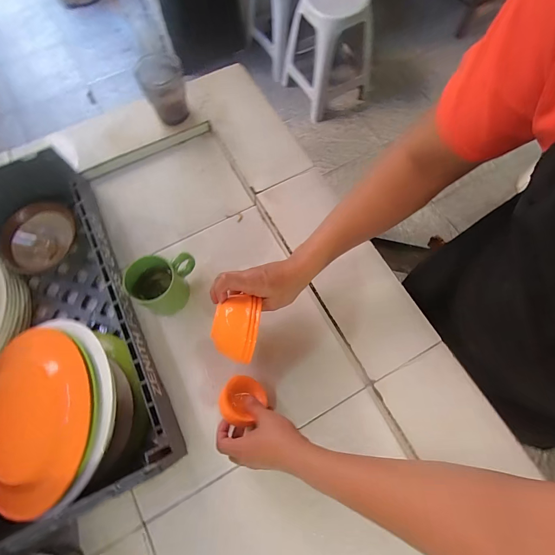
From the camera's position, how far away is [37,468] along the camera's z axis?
1.353ft

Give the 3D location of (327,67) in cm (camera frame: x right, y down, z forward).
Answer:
(25.1, -105.4, 158.7)

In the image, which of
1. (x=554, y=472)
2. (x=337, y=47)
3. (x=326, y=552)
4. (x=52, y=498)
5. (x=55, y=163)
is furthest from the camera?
(x=337, y=47)

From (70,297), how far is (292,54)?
63.89 inches

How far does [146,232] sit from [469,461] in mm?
662

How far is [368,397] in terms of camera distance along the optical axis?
0.52 m

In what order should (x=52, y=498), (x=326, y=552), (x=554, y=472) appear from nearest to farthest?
(x=52, y=498), (x=326, y=552), (x=554, y=472)

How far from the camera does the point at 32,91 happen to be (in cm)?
152.3

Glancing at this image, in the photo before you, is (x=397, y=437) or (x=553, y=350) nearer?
(x=553, y=350)

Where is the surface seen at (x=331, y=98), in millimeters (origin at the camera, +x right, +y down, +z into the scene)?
(287, -943, 1670)

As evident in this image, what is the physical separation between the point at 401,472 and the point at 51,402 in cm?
45.8

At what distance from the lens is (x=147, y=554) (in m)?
0.45

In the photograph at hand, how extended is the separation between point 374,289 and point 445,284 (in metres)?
0.11

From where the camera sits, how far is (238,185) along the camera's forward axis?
631 mm

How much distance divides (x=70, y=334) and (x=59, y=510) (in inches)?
8.67

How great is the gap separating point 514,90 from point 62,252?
25.81 inches

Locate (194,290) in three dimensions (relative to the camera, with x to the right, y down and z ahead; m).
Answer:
(-0.153, 0.025, 0.586)

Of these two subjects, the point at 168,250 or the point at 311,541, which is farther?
the point at 168,250

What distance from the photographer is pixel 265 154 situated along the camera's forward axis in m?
0.65

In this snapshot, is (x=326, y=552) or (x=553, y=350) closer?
(x=553, y=350)

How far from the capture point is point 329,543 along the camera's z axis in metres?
0.46

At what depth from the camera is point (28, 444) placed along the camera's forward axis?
426mm

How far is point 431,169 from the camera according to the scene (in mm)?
385
